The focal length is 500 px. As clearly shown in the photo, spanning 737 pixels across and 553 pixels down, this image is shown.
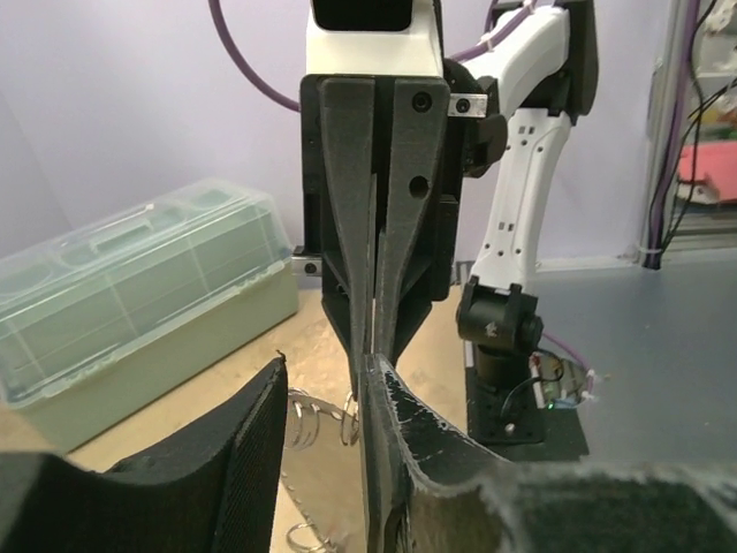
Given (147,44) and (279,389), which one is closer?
(279,389)

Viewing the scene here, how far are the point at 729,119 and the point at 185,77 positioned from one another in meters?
1.096

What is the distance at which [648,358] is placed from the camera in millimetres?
627

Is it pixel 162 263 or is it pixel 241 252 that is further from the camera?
pixel 241 252

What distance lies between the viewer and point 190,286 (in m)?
0.661

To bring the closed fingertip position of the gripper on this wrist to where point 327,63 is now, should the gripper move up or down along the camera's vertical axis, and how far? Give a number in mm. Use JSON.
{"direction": "up", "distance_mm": 112}

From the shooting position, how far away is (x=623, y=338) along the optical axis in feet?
2.178

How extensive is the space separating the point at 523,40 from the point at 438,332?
422 mm

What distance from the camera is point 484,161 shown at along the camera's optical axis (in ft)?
1.115

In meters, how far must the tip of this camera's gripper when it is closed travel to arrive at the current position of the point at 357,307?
0.038

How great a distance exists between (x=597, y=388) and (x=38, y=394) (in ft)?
2.156

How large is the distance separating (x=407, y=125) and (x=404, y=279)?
61 millimetres

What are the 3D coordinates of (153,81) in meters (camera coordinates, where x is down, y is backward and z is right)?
(-0.309, -0.773, -0.341)

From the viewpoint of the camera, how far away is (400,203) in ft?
0.628

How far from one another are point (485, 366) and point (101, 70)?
737 millimetres

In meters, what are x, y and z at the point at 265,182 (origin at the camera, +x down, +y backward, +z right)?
(-0.160, -0.841, -0.176)

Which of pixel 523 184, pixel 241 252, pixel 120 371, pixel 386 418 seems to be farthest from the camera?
pixel 241 252

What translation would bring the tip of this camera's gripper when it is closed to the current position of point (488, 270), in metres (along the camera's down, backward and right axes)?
(-0.032, -0.397, 0.143)

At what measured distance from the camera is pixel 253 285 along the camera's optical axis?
2.349 ft

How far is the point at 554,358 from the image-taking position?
0.637m

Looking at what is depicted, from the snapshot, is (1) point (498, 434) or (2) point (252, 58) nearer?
(1) point (498, 434)

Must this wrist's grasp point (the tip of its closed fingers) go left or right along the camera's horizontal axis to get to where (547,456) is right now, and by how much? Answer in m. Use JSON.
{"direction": "right", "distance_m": 0.202}

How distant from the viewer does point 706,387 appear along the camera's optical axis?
57.5 centimetres

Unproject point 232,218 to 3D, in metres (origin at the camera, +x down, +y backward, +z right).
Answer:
(-0.081, -0.683, -0.190)

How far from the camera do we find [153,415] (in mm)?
663

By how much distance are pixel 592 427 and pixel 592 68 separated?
382 mm

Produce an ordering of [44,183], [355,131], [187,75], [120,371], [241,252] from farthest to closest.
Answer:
[44,183] → [187,75] → [241,252] → [120,371] → [355,131]
